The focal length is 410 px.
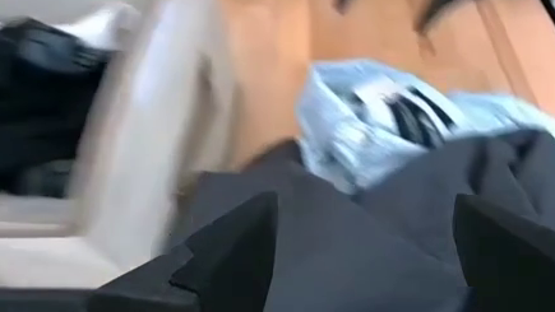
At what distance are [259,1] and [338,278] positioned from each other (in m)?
0.481

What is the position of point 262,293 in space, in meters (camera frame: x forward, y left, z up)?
(0.094, 0.003, -0.031)

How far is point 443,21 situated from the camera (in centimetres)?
53.2

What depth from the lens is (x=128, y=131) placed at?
232mm

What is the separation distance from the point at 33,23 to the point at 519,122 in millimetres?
398

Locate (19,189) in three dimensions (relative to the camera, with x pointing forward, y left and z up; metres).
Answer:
(0.263, 0.154, -0.020)

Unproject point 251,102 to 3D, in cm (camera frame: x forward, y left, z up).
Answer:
(48.9, 2.9, 6.3)

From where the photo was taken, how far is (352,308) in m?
0.209

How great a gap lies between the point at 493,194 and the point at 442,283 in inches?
3.51

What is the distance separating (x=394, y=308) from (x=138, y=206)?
150 millimetres

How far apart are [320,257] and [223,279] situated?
0.505 ft

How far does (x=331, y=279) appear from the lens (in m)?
0.213

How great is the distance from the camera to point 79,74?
326mm

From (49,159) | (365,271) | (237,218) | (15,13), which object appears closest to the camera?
(237,218)

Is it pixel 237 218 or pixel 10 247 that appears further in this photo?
pixel 10 247

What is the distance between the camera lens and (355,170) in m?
0.320

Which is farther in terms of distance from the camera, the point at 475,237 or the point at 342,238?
the point at 342,238

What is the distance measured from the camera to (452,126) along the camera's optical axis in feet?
1.057

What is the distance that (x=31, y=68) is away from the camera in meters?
0.310

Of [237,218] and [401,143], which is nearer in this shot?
[237,218]

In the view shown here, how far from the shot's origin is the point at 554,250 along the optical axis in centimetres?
6.8

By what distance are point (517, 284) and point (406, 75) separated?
0.318 meters

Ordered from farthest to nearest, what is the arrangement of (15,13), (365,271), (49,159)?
(15,13)
(49,159)
(365,271)
